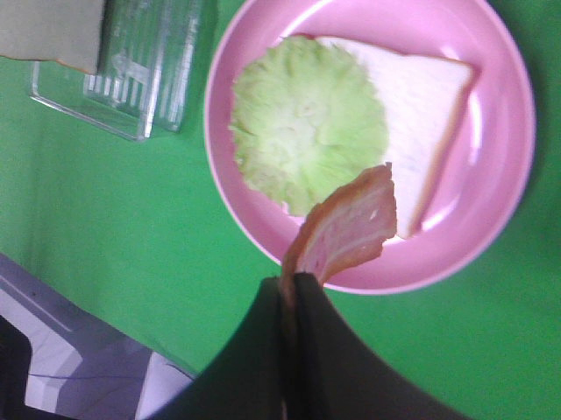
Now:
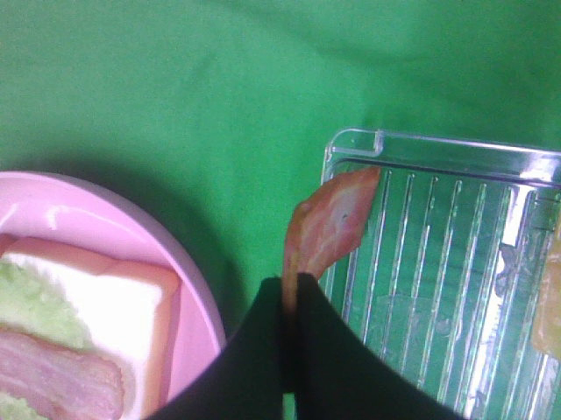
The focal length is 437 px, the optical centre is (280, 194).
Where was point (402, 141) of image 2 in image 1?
out of view
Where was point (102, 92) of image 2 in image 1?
out of view
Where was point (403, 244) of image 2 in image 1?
out of view
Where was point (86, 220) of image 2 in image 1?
[387, 20]
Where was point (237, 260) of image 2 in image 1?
[540, 63]
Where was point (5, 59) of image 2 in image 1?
out of view
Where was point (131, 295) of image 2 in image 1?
[436, 74]
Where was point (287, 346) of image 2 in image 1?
on the gripper
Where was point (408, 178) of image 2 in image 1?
out of view
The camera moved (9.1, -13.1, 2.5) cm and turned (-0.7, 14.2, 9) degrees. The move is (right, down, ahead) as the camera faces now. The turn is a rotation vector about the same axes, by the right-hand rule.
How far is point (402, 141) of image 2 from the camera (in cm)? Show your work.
Match in image 1: out of view, so can't triangulate
Depth by eye ≈ 21.8 cm
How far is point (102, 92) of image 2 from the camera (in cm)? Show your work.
Match in image 1: out of view, so can't triangulate
Depth by eye ≈ 24.8 cm
